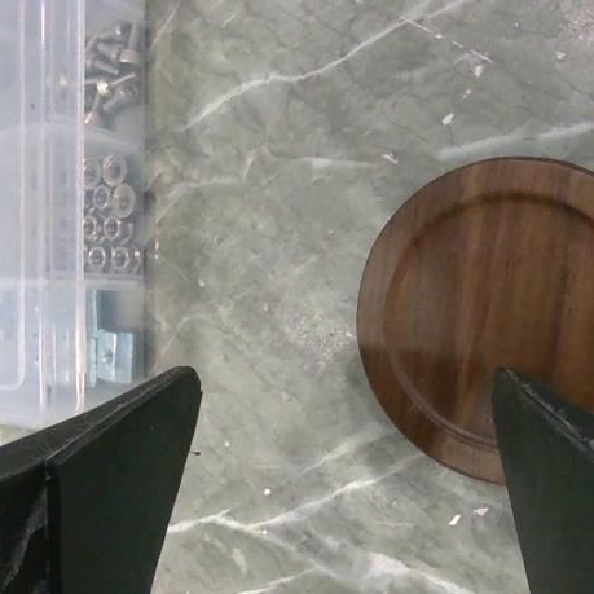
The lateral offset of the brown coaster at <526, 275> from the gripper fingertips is 5 centimetres to the right.
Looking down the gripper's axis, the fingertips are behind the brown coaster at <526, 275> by 2 centimetres.
